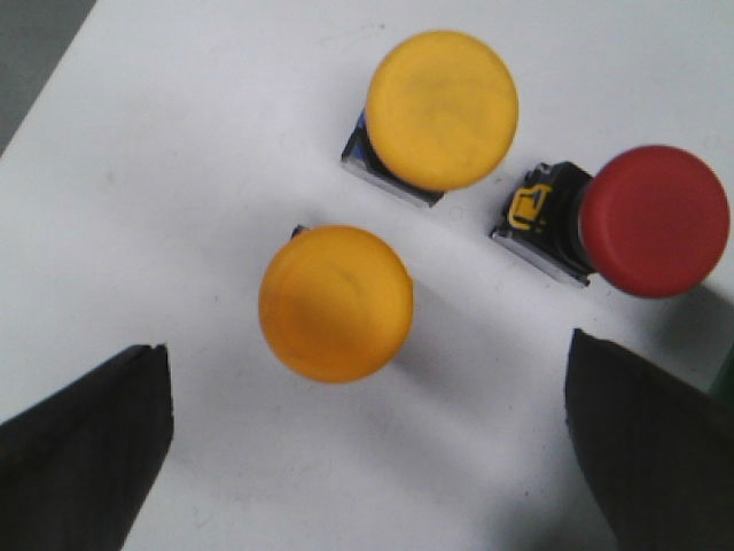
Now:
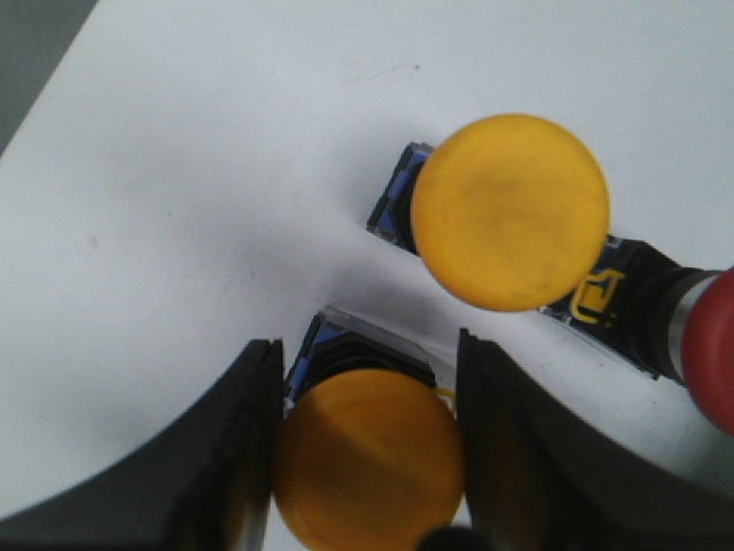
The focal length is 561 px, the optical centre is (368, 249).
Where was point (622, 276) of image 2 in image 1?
[549, 189]
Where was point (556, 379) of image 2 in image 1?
[508, 297]
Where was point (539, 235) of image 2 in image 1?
[462, 124]
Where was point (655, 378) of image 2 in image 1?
[587, 283]
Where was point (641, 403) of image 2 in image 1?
[583, 318]
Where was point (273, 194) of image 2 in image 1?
[262, 137]
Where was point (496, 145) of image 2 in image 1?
[427, 54]
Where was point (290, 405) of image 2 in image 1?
hidden
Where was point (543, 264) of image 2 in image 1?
[465, 146]
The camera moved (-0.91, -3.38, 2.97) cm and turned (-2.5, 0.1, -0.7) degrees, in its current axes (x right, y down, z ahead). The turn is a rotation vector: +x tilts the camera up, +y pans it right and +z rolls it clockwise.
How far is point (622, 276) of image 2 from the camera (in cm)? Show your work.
In image 1: (549, 189)
Lens distortion: small
With the camera's turn undone = (549, 189) rotated by (2.5, -0.1, 0.7) degrees = (550, 166)
Shift in y = 166 - 276 = -110 px
Pixels from centre = 166 - 249 = -83 px
Depth = (focal length * move down - pixels from centre * move ahead) / shift = (561 * (-3.38) - (-83) * 2.97) / (-110) = (-1896.18 - (-246.51)) / (-110) = -1649.67 / (-110) = 15.0 cm
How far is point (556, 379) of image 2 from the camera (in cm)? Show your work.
In image 1: (508, 297)
Lens distortion: small
With the camera's turn undone = (508, 297) rotated by (2.5, -0.1, 0.7) degrees = (506, 274)
Shift in y = 274 - 379 = -105 px
Pixels from centre = 274 - 249 = 25 px
Depth = (focal length * move down - pixels from centre * move ahead) / shift = (561 * (-3.38) - 25 * 2.97) / (-105) = (-1896.18 - 74.25) / (-105) = -1970.43 / (-105) = 18.8 cm
